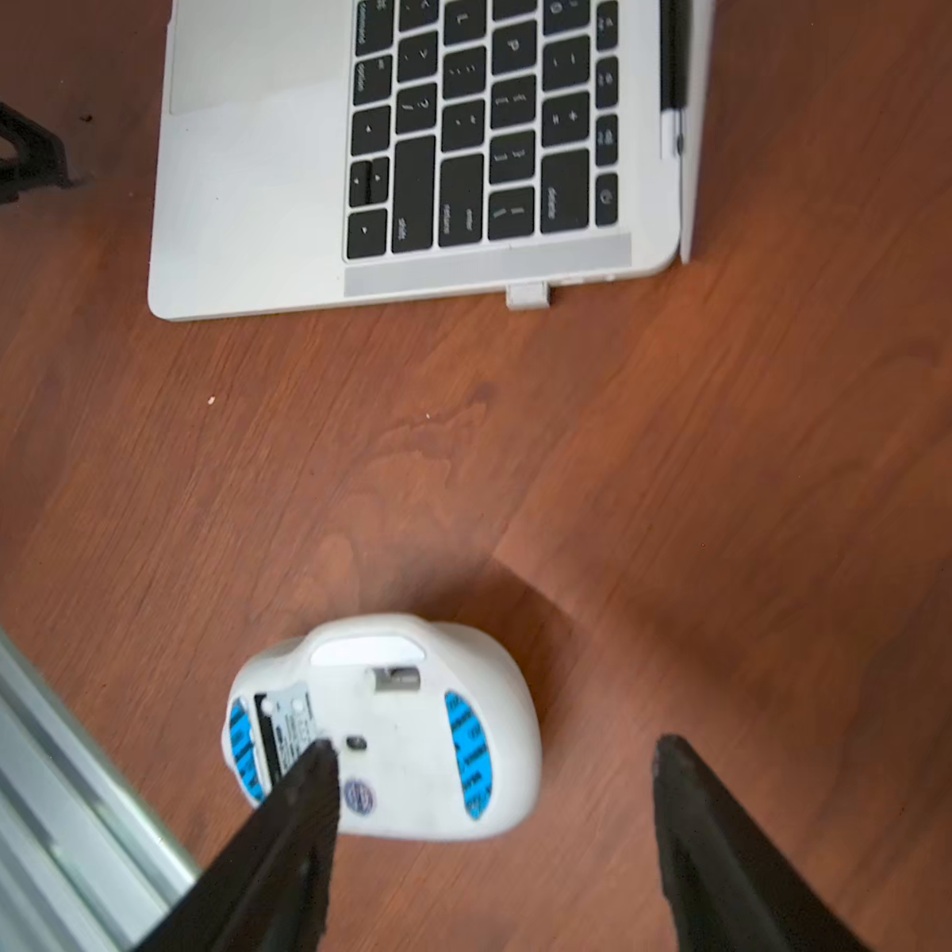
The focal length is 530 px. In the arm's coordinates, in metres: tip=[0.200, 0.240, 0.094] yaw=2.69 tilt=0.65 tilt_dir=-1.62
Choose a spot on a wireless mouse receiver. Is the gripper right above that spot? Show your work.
Wireless mouse receiver: at (408, 689)
Where the gripper would land: (581, 668)
Offset right in the image ≈ -0.047 m
Offset up in the image ≈ -0.003 m
Image right, in the arm's axes = (cos(yaw), sin(yaw)) = (cos(2.69), sin(2.69)) = (-0.900, 0.436)
Image up, in the arm's axes = (-sin(yaw), cos(yaw)) = (-0.436, -0.900)
Move = offset right × image right + offset up × image up = -0.047 × (-0.900, 0.436) + (-0.003) × (-0.436, -0.900) = (0.044, -0.018) m
Goal = tip + move = (0.200, 0.240) + (0.044, -0.018) = (0.244, 0.222) m
Distance to move = √(0.044² + (-0.018)²) = 0.048 m
Lined up (within 0.02 m)? 0.048 ≥ 0.02, so no
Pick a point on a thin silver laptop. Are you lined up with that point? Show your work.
Thin silver laptop: at (397, 150)
Where the gripper would land: (581, 668)
Offset right in the image ≈ -0.067 m
Offset up in the image ≈ 0.175 m
Image right, in the arm's axes = (cos(yaw), sin(yaw)) = (cos(2.69), sin(2.69)) = (-0.900, 0.436)
Image up, in the arm's axes = (-sin(yaw), cos(yaw)) = (-0.436, -0.900)
Move = offset right × image right + offset up × image up = -0.067 × (-0.900, 0.436) + 0.175 × (-0.436, -0.900) = (-0.016, -0.187) m
Goal = tip + move = (0.200, 0.240) + (-0.016, -0.187) = (0.184, 0.053) m
Distance to move = √((-0.016)² + (-0.187)²) = 0.188 m
Lined up (within 0.02 m)? 0.188 ≥ 0.02, so no
